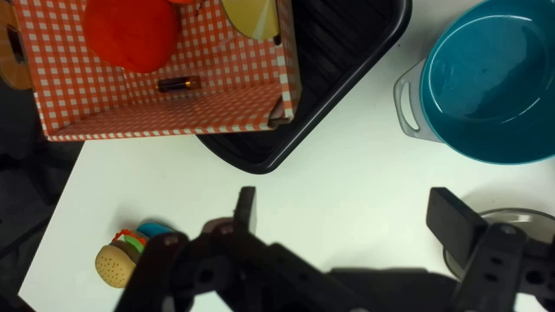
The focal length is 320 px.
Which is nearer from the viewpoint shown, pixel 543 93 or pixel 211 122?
pixel 211 122

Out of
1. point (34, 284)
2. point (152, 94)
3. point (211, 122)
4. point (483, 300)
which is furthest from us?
point (34, 284)

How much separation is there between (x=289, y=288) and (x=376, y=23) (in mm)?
278

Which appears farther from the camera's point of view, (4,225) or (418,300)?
(4,225)

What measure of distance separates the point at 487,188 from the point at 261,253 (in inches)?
12.03

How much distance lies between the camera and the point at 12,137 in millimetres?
460

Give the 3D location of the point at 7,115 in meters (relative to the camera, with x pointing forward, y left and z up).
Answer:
(0.445, 0.379, 0.058)

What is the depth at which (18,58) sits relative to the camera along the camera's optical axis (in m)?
0.291

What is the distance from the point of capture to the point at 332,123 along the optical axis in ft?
1.125

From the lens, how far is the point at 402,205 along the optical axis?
350mm

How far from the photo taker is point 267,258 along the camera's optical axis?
0.092 meters

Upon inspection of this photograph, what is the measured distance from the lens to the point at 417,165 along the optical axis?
32.9 centimetres

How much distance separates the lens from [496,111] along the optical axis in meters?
0.286

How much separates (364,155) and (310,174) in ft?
0.219

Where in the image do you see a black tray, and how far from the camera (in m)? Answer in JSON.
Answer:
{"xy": [333, 91], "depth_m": 0.304}

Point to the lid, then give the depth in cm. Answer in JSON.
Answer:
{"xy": [531, 225], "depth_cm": 31.2}

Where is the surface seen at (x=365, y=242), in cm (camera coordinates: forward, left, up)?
(38.0, -10.3, -10.2)

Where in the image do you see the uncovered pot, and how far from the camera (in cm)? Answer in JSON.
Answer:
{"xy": [485, 82], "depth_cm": 28.2}

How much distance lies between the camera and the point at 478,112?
291 millimetres

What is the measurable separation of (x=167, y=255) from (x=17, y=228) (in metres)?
2.348
